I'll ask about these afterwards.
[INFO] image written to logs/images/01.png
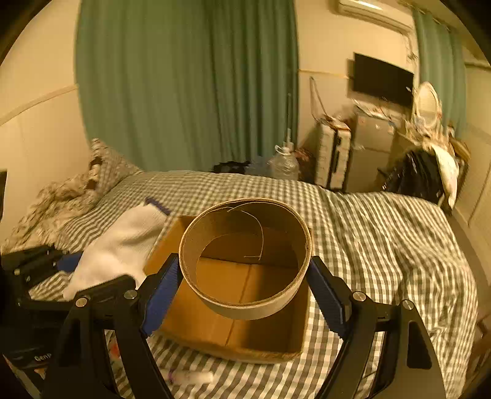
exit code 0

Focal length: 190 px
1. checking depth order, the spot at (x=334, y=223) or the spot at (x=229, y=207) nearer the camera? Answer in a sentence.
Comparing how far the spot at (x=334, y=223) and the spot at (x=229, y=207) are from the camera, the nearer is the spot at (x=229, y=207).
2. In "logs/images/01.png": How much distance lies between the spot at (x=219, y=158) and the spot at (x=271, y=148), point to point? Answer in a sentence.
From the spot at (x=219, y=158) to the spot at (x=271, y=148) it is 63.9 cm.
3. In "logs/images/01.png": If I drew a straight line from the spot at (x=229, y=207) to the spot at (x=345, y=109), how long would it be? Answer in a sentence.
Going straight from the spot at (x=229, y=207) to the spot at (x=345, y=109) covers 197.0 cm.
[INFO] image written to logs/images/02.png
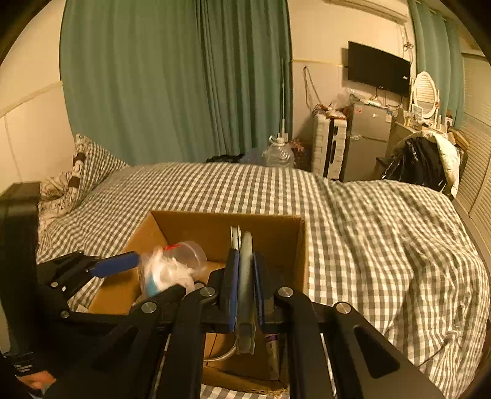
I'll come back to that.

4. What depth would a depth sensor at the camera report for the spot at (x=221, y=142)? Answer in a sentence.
The depth of the spot at (x=221, y=142) is 210.7 cm.
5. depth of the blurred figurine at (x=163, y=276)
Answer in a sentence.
The blurred figurine at (x=163, y=276) lies at roughly 20.5 cm from the camera.
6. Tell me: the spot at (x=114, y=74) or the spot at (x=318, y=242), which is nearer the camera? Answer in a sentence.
Comparing the spot at (x=114, y=74) with the spot at (x=318, y=242), the nearer to the camera is the spot at (x=318, y=242).
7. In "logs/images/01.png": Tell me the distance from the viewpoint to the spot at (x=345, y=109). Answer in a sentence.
From the look of it, the spot at (x=345, y=109) is 151.9 cm from the camera.
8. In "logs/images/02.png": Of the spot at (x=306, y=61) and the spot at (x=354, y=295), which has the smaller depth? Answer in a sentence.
Of the spot at (x=306, y=61) and the spot at (x=354, y=295), the camera is closer to the spot at (x=354, y=295).
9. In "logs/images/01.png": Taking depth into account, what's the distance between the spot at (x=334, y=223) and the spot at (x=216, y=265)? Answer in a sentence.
A string stretched from the spot at (x=334, y=223) to the spot at (x=216, y=265) would measure 27.8 cm.
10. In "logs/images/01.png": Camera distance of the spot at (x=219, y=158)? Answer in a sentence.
Relative to the camera, the spot at (x=219, y=158) sits at a depth of 222.8 cm.
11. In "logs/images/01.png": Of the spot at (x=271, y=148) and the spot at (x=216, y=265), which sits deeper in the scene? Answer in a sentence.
Between the spot at (x=271, y=148) and the spot at (x=216, y=265), the one lying at greater depth is the spot at (x=271, y=148).
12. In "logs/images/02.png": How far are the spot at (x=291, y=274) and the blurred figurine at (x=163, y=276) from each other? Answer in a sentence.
The distance separating the spot at (x=291, y=274) and the blurred figurine at (x=163, y=276) is roughly 17.4 cm.
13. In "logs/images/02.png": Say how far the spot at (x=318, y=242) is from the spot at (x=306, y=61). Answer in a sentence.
The segment joining the spot at (x=318, y=242) and the spot at (x=306, y=61) has a length of 185.9 cm.
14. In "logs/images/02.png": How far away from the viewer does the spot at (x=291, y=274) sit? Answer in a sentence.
The spot at (x=291, y=274) is at a depth of 25.4 cm.
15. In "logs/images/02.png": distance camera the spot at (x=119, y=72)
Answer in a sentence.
The spot at (x=119, y=72) is at a depth of 69.6 cm.
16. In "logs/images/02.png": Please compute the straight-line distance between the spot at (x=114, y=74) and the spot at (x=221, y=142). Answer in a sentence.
A string stretched from the spot at (x=114, y=74) to the spot at (x=221, y=142) would measure 150.4 cm.
